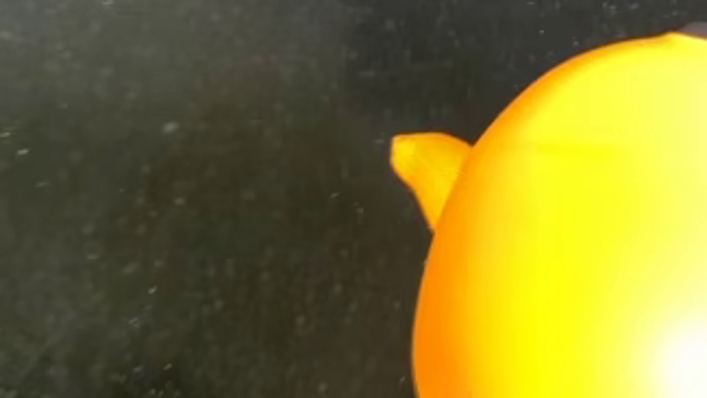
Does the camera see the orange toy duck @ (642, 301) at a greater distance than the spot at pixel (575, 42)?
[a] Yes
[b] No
b
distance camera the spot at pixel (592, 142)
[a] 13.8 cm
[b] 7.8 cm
b
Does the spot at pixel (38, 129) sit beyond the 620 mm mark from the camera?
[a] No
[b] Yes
a
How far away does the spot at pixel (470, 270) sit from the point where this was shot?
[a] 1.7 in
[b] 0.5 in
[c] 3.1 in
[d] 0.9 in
c
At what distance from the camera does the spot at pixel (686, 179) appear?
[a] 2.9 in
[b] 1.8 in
a
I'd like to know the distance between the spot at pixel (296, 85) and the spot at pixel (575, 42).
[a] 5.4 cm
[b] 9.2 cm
b
